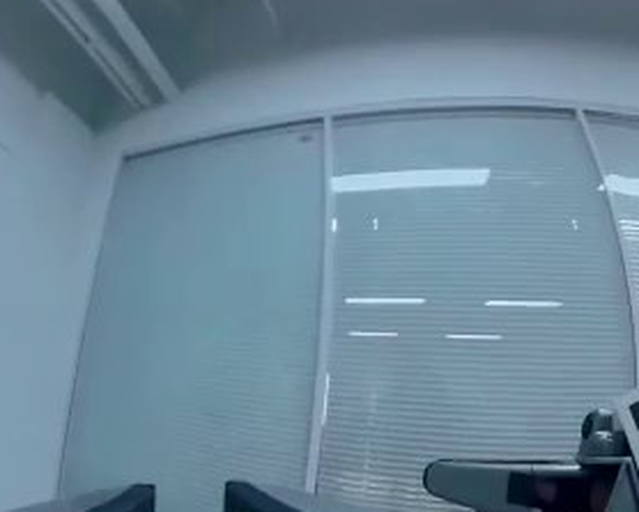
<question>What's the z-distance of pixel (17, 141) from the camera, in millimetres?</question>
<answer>1233 millimetres</answer>
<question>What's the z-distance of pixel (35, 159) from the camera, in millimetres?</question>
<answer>1346 millimetres</answer>
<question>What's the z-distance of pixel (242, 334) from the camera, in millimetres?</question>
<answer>1246 millimetres</answer>
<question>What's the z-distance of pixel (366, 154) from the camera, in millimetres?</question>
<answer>1494 millimetres</answer>
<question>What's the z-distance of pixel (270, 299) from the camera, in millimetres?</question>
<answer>1291 millimetres</answer>
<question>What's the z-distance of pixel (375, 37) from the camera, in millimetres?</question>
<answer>1756 millimetres</answer>
